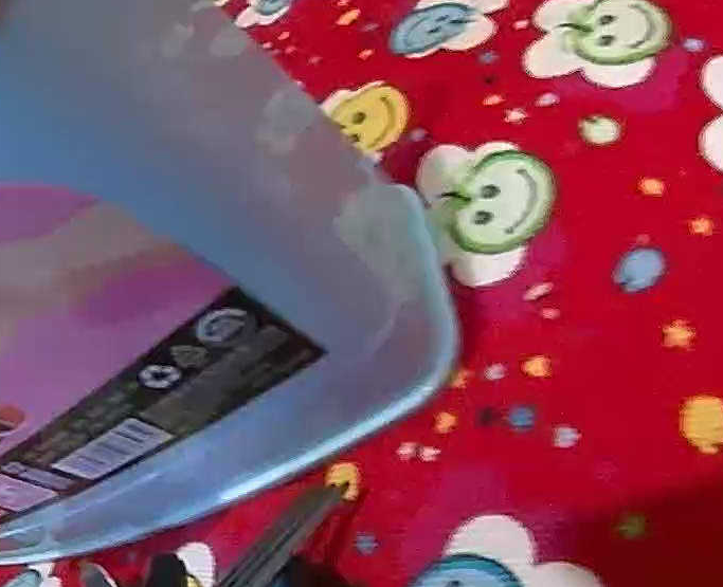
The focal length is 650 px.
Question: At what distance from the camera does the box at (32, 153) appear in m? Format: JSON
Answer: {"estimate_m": 0.068}

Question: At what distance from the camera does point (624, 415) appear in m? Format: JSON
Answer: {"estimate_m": 0.103}

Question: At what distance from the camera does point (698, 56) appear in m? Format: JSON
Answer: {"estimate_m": 0.128}

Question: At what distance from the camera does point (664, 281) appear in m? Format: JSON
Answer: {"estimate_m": 0.111}

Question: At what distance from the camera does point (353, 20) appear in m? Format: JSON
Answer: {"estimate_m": 0.214}

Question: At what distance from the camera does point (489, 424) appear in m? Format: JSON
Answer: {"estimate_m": 0.116}

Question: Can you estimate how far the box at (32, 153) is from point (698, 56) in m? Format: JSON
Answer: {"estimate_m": 0.136}

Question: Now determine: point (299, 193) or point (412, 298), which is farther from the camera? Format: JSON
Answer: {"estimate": "point (412, 298)"}

